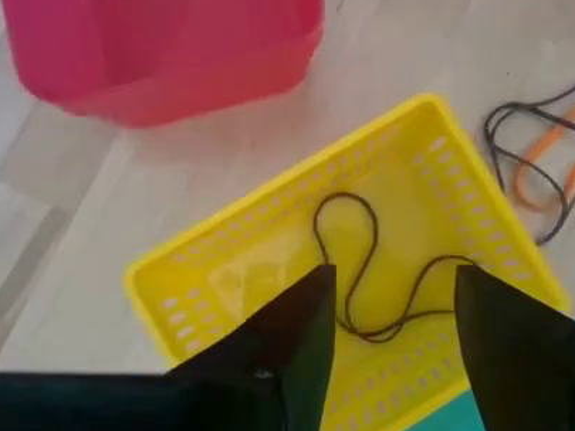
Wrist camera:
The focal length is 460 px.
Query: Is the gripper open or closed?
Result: The gripper is open.
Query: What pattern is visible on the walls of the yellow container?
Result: The walls are perforated with rows of small openings.
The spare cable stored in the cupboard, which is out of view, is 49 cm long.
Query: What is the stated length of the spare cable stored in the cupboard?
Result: The spare cable is stated to be 49 cm long.
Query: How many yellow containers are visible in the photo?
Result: There is one yellow container visible.
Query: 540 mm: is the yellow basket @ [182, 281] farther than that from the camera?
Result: no
